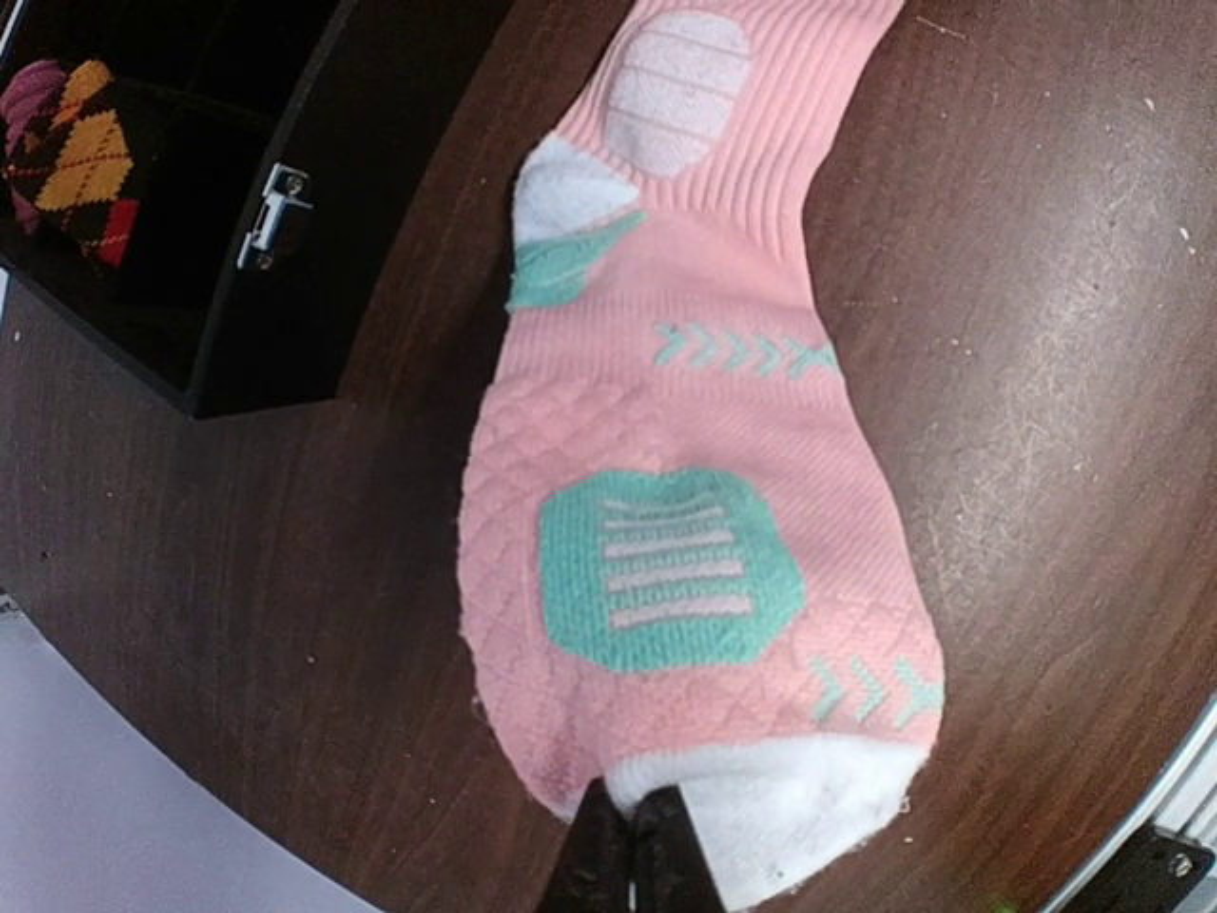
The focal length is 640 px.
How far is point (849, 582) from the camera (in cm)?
11.4
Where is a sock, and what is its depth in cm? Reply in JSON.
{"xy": [695, 613], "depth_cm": 10.3}
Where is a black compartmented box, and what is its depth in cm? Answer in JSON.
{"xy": [301, 113], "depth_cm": 13.9}
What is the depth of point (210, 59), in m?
0.16
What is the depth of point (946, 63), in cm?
17.1
